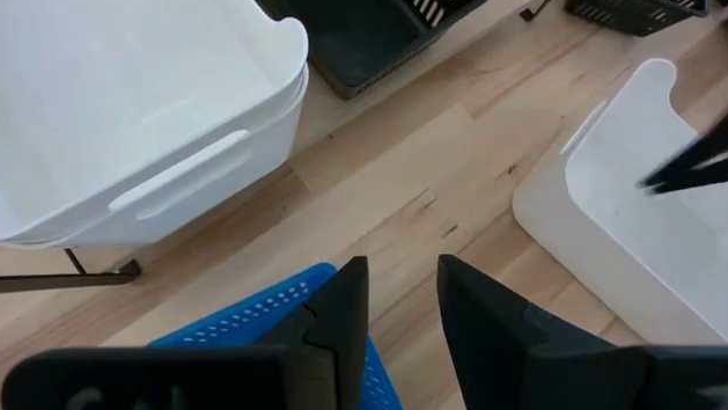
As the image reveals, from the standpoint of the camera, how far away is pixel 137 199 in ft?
0.479

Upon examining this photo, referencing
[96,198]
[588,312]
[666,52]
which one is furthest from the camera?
[666,52]

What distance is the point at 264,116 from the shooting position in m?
0.153

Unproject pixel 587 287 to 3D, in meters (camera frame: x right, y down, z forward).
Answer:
(0.180, 0.067, 0.297)

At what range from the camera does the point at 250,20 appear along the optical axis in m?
0.198

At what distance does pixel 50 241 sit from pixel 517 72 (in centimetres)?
35.1

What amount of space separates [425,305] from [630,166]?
0.756ft

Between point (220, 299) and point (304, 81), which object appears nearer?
point (304, 81)

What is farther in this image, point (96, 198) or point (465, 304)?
point (96, 198)

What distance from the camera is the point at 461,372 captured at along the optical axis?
87 millimetres

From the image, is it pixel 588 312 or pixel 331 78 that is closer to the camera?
pixel 331 78

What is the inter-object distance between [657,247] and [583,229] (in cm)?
13.3

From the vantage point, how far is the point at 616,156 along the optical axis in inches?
13.13

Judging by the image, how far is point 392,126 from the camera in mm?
308

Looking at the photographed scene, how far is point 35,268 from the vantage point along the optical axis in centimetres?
24.7

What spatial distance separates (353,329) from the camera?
2.90 inches

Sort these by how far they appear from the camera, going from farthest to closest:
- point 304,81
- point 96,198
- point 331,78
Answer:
point 331,78
point 304,81
point 96,198

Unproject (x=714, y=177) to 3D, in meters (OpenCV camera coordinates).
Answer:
(0.179, -0.014, 0.188)

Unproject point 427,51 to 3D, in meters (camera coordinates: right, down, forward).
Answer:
(0.047, -0.113, 0.275)

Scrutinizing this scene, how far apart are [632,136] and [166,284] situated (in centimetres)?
40.3

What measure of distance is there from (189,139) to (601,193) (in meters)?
0.330

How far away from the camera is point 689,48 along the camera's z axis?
1.230 feet
